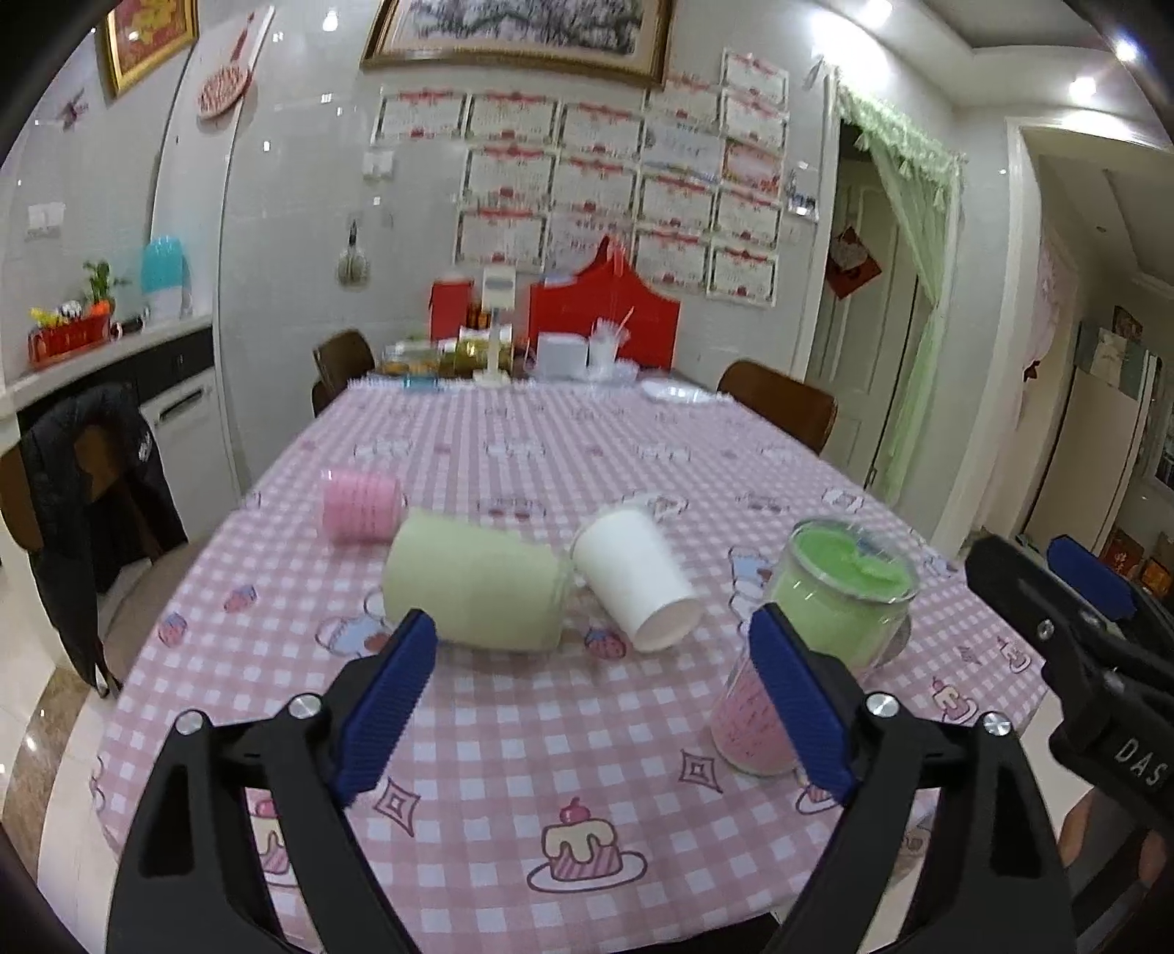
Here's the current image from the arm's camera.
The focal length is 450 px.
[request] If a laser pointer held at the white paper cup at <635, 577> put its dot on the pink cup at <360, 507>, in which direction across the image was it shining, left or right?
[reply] Left
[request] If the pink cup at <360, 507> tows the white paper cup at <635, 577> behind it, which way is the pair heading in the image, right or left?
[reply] Left
